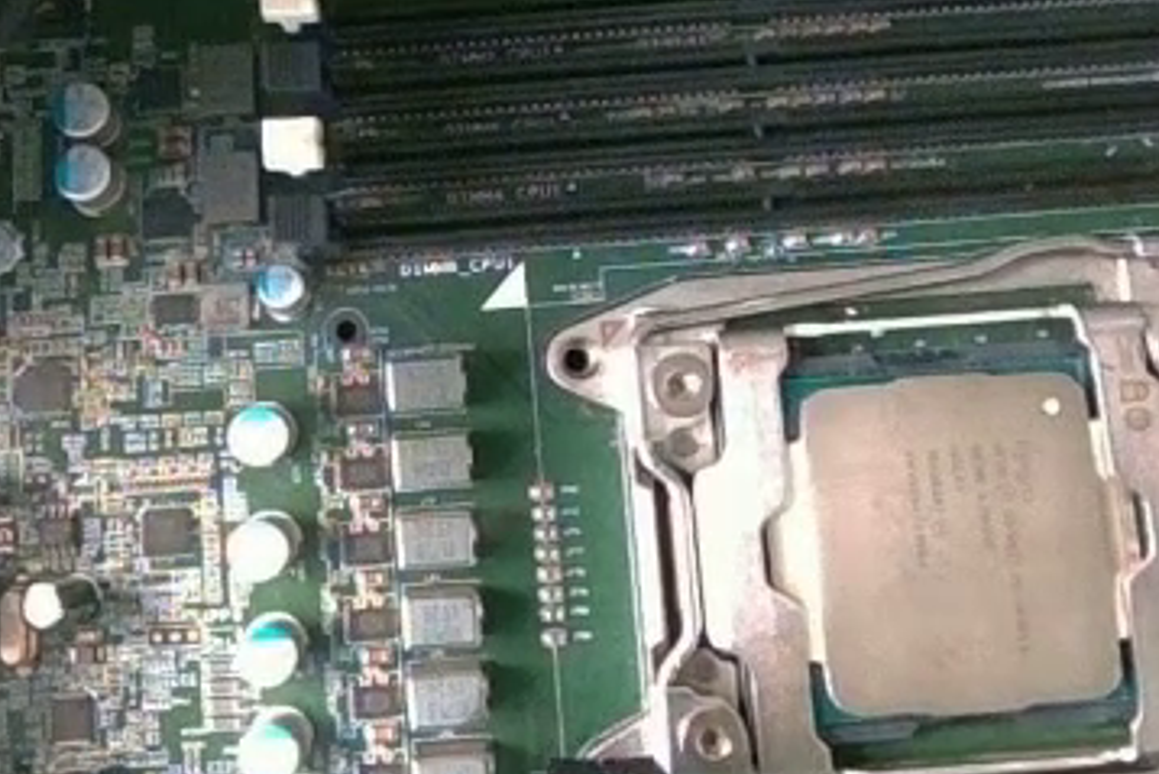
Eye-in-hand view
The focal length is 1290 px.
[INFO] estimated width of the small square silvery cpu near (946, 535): 1.5 in
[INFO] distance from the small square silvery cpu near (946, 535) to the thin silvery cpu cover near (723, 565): 1.1 in
